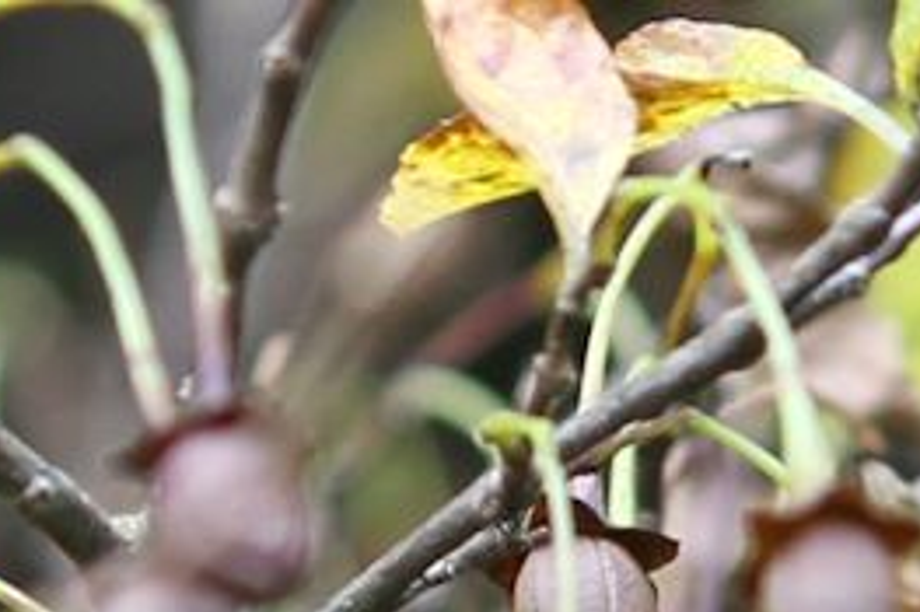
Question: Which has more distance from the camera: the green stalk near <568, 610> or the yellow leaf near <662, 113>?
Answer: The yellow leaf.

